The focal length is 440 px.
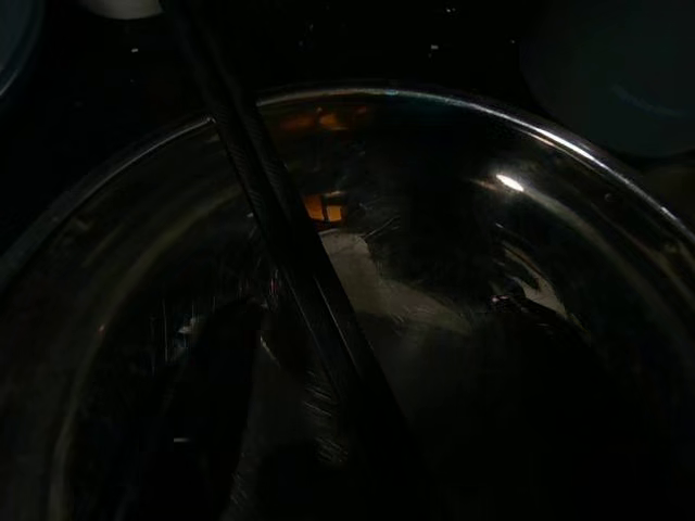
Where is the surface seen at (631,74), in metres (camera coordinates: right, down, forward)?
(0.123, -0.079, 0.190)

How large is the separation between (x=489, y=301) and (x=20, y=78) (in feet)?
0.784

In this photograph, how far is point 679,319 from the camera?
0.094m

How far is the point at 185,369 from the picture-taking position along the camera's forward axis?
79mm

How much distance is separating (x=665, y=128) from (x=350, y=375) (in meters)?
0.219

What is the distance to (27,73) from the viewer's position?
218 mm

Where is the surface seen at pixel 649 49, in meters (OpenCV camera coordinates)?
(0.123, -0.085, 0.179)

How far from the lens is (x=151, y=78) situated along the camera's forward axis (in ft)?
0.765

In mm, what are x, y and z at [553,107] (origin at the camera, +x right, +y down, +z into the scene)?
(105, -77, 225)

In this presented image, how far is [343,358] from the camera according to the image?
0.060 meters

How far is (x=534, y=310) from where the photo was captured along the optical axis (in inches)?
4.05

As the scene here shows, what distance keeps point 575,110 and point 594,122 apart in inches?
0.43

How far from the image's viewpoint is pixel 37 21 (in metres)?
0.223

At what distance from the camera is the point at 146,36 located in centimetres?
24.5

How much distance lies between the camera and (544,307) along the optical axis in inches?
4.01
